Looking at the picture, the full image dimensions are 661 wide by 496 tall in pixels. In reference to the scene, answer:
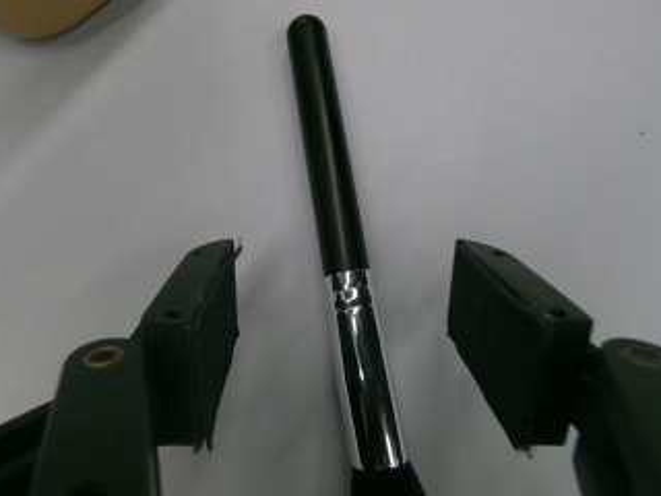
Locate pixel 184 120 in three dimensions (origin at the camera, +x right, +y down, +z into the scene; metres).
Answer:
(-0.042, -0.037, 0.127)

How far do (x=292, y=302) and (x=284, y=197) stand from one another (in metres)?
0.029

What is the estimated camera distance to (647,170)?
0.130m

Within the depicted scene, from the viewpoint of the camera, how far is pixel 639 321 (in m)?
0.122

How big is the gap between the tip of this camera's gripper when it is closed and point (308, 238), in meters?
0.015

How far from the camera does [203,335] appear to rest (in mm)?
70

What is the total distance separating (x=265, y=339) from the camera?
11.7cm

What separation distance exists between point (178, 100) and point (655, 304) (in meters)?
0.142

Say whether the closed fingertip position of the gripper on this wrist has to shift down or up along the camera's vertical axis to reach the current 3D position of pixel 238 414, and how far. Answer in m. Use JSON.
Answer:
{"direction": "down", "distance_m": 0.035}

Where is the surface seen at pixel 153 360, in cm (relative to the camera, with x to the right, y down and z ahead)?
(-2.7, 1.7, 6.5)

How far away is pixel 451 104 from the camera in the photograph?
13.1cm

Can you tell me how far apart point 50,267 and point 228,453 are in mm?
70

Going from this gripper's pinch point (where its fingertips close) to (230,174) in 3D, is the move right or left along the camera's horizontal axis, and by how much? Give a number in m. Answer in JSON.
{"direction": "left", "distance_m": 0.030}

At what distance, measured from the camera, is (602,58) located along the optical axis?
0.443ft

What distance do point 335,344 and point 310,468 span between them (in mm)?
32

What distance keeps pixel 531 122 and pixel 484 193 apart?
25 mm

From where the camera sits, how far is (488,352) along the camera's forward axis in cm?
8.4

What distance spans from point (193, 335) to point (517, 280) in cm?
5.5

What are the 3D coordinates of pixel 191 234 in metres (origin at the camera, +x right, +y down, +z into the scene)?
(-0.039, -0.004, 0.121)

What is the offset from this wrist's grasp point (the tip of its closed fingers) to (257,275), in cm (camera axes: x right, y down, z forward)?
(-2.1, 0.0, 0.6)

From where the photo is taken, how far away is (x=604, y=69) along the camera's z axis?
13.5 centimetres

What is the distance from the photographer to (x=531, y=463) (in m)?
0.115
